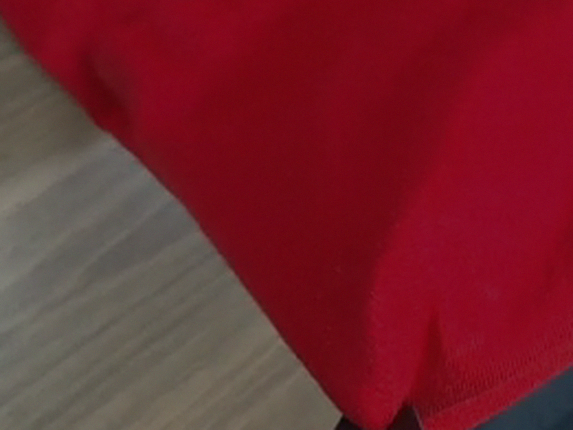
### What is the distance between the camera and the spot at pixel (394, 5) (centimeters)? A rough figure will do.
21 centimetres.

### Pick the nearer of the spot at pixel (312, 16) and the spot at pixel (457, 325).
The spot at pixel (457, 325).

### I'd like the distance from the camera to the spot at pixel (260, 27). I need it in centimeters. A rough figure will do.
22 centimetres.

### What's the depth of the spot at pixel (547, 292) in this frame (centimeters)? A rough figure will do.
13 centimetres.

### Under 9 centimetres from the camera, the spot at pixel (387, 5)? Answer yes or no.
No.

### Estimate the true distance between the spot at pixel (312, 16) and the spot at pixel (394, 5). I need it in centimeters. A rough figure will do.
2 centimetres.

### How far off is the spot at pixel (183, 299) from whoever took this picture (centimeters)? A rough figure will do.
29 centimetres.

